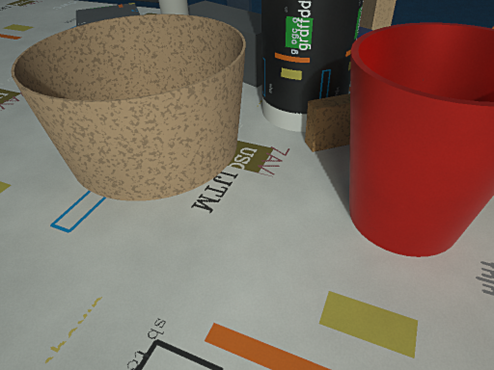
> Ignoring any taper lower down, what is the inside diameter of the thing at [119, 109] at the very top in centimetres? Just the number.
13.1
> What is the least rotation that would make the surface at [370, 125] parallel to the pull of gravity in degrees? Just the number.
8
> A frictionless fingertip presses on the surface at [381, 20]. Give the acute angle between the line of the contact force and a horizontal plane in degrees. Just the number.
0
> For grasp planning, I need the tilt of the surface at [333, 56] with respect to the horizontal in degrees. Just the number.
90
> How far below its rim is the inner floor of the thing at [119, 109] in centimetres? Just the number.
6.3
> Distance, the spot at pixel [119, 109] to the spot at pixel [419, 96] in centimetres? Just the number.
12.9
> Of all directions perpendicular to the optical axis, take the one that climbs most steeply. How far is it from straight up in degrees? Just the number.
41
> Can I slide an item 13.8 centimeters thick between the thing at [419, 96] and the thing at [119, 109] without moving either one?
nope
